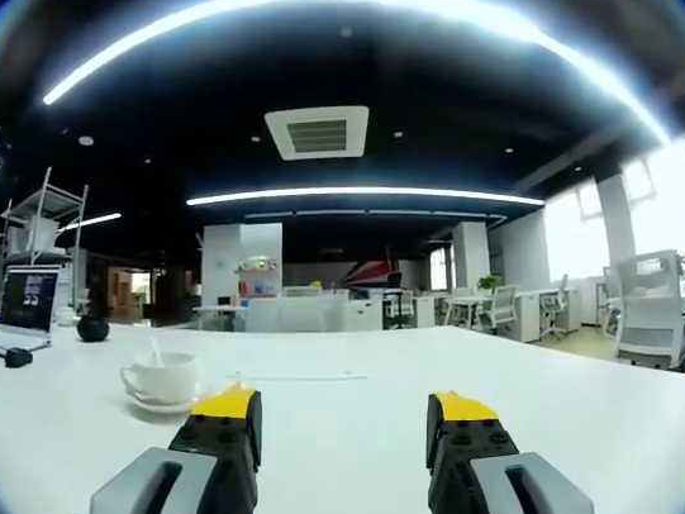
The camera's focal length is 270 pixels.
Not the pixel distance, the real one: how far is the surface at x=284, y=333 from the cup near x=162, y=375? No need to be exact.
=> 79 centimeters.
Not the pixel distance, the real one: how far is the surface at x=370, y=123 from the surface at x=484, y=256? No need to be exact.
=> 442 centimeters.
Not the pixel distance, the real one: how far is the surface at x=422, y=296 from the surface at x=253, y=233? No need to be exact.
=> 351 centimeters.
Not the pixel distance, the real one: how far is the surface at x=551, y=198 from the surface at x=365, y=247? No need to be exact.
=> 408 centimeters.
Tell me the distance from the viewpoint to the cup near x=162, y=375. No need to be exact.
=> 26 centimeters.
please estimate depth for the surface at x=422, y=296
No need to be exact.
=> 533 centimeters.
